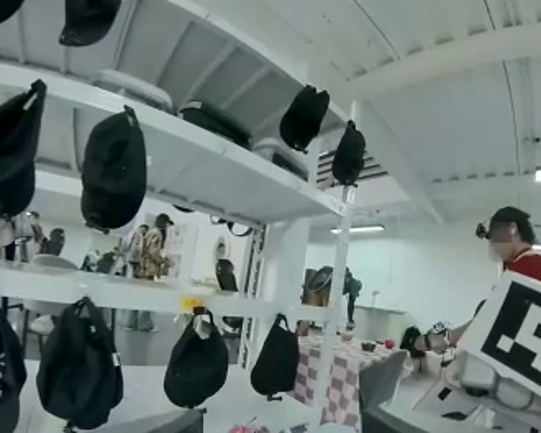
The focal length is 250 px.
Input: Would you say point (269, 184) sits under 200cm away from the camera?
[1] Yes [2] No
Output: 1
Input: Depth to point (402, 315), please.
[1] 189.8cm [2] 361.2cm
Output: 2
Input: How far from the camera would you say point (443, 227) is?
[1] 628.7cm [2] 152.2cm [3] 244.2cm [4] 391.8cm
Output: 4
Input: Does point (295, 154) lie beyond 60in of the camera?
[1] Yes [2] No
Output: 2
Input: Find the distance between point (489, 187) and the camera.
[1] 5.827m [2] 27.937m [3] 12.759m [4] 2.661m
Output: 4
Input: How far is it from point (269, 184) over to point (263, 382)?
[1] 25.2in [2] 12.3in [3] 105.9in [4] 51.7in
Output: 1
